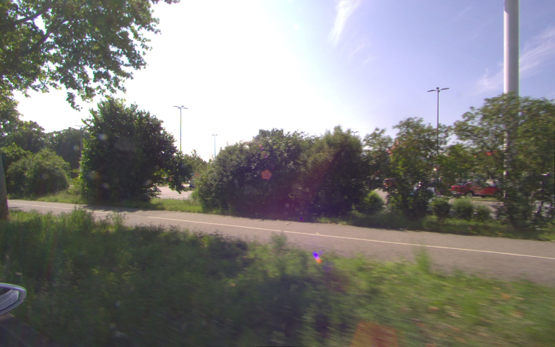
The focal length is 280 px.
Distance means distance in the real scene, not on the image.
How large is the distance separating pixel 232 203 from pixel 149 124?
1003 cm

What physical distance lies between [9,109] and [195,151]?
77.9 ft

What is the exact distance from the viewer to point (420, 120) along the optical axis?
9.27 m

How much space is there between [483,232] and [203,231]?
745 centimetres

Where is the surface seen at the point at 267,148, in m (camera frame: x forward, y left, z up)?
(11.57, 0.42, 1.20)

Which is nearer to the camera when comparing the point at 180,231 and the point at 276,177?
the point at 180,231

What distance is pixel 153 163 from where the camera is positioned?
18511mm

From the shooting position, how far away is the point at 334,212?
10.7 m

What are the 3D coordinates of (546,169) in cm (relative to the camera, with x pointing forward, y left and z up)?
(847, -802, 27)

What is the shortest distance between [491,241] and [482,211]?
22.3 feet

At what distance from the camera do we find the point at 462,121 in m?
8.56

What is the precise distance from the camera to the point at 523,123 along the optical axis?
7.59 metres

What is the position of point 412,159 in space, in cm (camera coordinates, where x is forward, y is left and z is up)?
(912, -432, 61)

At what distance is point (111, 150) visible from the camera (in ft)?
55.0

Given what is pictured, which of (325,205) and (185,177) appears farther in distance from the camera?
(185,177)

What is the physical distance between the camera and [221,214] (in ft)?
39.0

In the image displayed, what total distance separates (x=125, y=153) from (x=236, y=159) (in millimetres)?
9415

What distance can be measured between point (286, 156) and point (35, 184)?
24921 mm

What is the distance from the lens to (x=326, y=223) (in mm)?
9416

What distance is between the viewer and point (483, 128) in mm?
8201

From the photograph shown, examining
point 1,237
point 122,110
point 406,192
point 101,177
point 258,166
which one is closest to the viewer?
point 1,237

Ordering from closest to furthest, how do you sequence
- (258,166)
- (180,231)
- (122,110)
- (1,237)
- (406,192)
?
(1,237) → (180,231) → (406,192) → (258,166) → (122,110)

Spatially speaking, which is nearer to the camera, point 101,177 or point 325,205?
point 325,205
